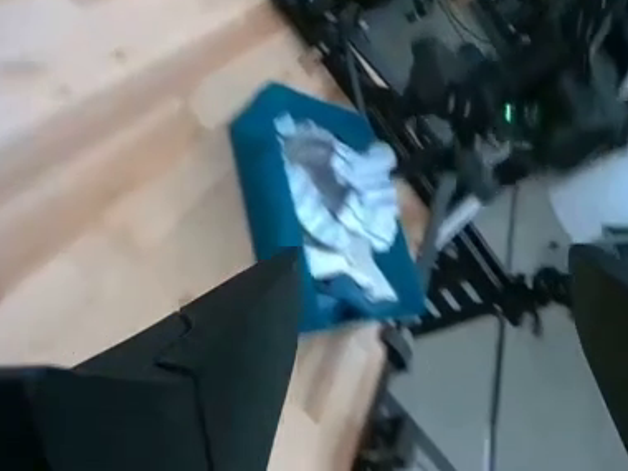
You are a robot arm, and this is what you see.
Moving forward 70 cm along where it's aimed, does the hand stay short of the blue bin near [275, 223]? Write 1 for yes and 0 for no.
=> 0
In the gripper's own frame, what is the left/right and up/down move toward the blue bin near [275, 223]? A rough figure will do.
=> left by 12 cm; down by 16 cm
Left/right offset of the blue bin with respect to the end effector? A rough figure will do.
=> left by 12 cm
